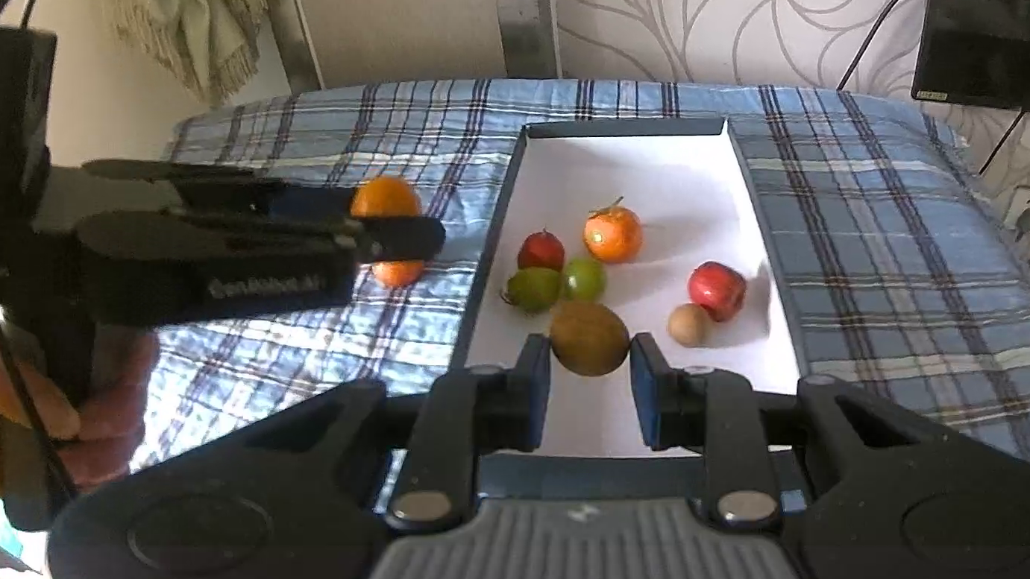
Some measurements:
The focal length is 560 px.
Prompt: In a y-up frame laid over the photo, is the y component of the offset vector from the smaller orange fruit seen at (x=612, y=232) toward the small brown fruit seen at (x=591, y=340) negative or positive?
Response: negative

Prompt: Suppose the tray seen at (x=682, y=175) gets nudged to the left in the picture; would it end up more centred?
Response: yes

